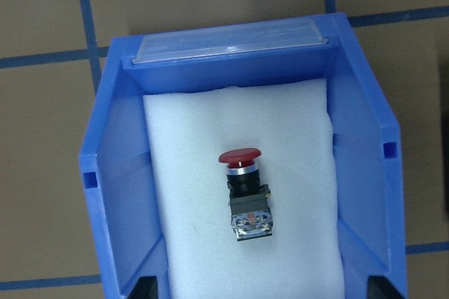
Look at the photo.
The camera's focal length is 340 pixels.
Prompt: Suppose a fan blew on the blue bin at [308, 47] from the side that faces away from the centre of the picture. Which way would it get pushed, right or left?
Response: left

Prompt: Is the blue bin at [308, 47] neither right of the centre nor in the exact middle of the photo?
Response: no

